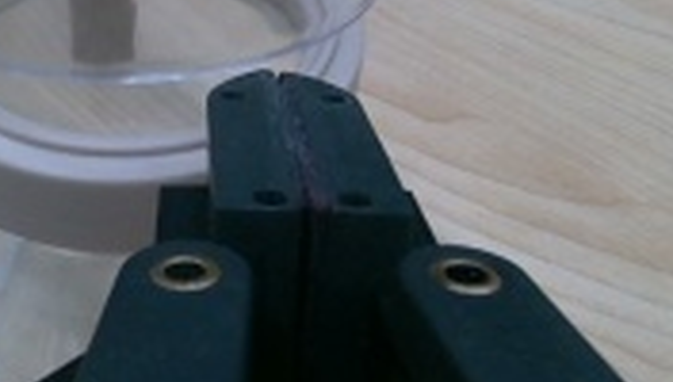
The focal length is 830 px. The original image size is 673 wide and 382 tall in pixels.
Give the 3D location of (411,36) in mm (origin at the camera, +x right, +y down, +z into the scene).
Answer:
(25, -54, 295)

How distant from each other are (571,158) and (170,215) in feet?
0.639

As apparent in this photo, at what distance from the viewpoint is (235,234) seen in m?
0.080

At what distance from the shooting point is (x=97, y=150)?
0.098 metres

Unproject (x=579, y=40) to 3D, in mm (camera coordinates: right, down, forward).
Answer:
(84, -54, 307)

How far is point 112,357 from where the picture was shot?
6.2cm

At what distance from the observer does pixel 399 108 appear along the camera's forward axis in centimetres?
26.7

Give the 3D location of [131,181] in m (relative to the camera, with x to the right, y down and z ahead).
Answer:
(-0.024, -0.001, 0.096)

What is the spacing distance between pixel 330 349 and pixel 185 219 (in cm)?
2.1

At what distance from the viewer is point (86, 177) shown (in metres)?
0.095

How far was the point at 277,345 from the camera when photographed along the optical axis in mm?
82

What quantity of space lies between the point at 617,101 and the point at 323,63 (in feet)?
0.554

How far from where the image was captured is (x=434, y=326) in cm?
6.9

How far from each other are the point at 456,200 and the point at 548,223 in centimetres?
2.5

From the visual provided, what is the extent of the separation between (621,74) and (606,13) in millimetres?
36

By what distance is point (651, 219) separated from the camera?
0.823ft

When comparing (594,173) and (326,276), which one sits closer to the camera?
(326,276)

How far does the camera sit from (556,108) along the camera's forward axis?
0.278m

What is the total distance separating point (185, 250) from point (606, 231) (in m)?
0.190
